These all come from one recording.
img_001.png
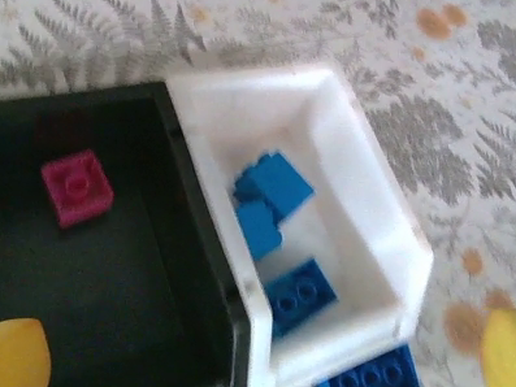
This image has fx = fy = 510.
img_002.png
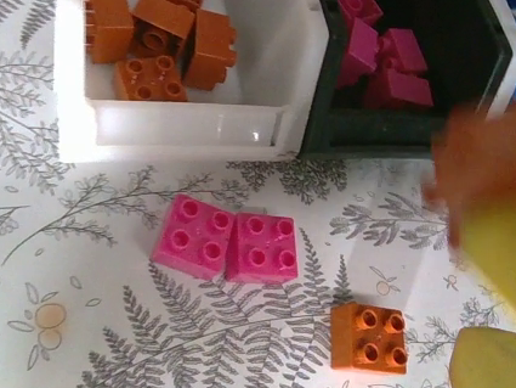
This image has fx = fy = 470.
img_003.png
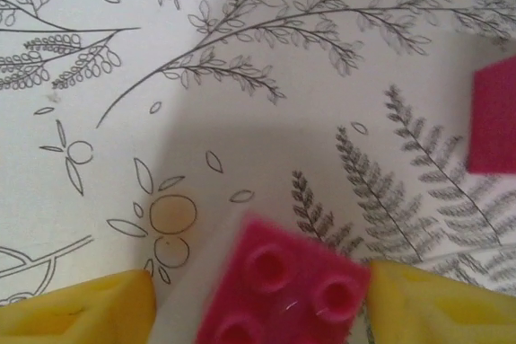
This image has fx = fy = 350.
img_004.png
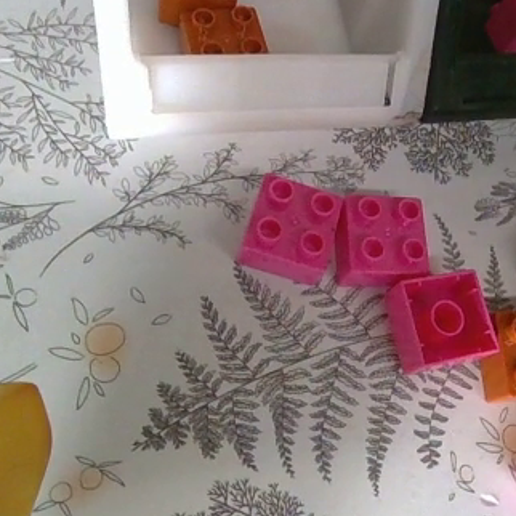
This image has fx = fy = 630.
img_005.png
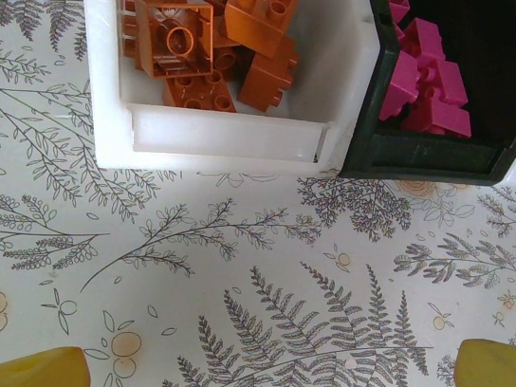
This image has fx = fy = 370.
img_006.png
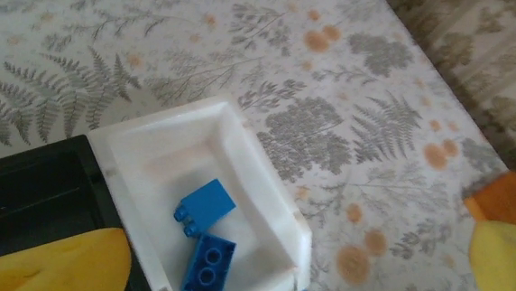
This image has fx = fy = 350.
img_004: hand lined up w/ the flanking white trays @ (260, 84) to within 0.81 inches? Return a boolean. False
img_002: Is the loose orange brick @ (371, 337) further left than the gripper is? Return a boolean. False
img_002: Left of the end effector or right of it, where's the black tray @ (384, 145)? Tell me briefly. I'd say right.
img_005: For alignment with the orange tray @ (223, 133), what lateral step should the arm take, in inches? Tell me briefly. 0.8 inches to the left to line up with the orange tray @ (223, 133).
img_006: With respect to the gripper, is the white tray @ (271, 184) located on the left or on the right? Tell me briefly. Left, that's it.
